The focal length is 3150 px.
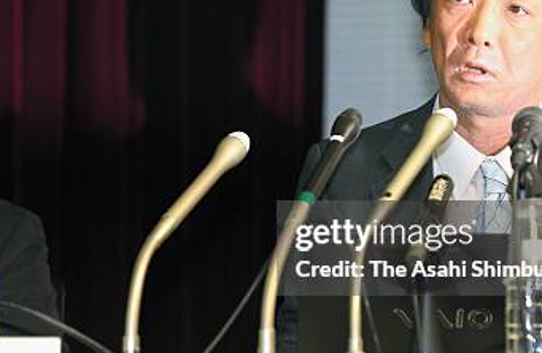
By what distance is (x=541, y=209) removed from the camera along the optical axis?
4.07m

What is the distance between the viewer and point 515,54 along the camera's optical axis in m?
6.05

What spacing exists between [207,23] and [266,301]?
12.5ft

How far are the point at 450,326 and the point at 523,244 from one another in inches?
10.9

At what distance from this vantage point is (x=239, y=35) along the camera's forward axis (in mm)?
7845

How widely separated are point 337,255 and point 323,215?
453 millimetres

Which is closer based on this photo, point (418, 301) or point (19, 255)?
point (418, 301)

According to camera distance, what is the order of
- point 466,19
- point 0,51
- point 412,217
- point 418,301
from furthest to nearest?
point 0,51 > point 466,19 > point 412,217 > point 418,301

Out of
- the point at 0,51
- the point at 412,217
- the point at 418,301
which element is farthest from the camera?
the point at 0,51

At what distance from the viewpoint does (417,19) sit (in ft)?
25.8

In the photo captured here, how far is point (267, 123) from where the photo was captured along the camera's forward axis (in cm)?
785

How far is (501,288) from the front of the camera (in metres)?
4.44

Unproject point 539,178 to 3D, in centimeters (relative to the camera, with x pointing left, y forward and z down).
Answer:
(-35, 410, 0)

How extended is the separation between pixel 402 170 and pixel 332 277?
72cm

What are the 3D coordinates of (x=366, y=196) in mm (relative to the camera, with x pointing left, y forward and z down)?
(-180, 5964, 38)

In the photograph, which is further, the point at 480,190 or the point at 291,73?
the point at 291,73

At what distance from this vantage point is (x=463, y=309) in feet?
14.4

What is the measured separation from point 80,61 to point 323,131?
2.11 feet

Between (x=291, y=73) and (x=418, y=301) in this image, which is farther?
(x=291, y=73)

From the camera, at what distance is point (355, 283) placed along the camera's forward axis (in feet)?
13.4

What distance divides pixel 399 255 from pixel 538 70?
116 centimetres

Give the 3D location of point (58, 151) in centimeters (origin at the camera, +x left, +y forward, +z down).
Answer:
(52, 767, -6)

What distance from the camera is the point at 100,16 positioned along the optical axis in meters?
7.73
